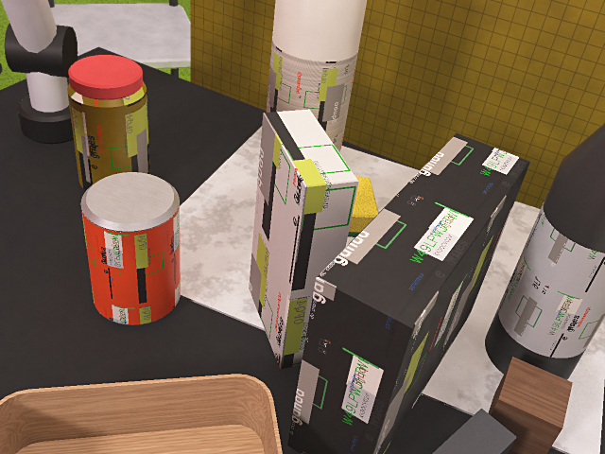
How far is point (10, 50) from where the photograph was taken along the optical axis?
0.675m

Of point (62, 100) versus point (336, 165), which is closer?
point (336, 165)

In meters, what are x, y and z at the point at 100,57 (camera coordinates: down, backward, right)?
(-0.166, -0.634, -0.198)

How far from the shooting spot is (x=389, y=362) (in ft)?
1.202

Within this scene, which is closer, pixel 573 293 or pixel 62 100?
pixel 573 293

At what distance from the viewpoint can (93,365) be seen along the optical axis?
1.673 ft

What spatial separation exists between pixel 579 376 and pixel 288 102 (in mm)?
372

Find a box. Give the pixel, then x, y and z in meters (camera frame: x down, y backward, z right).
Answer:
(400, 299), at (0.040, -0.358, 0.054)

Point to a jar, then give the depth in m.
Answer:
[108,117], 0.608 m

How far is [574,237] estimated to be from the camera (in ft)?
1.473

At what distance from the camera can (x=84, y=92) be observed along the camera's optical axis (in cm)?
59.6

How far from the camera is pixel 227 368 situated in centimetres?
52.2

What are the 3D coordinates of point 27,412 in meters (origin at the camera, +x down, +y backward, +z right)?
(0.123, -0.428, -0.182)

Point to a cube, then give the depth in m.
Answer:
(530, 406), 0.466 m

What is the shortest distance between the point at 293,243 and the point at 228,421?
0.143 m

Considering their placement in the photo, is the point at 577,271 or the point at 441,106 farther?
the point at 441,106

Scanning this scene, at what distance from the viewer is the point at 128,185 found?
510 millimetres

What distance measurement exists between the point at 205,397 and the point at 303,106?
12.60 inches

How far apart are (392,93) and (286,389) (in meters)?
0.626

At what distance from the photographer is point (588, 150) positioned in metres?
0.435
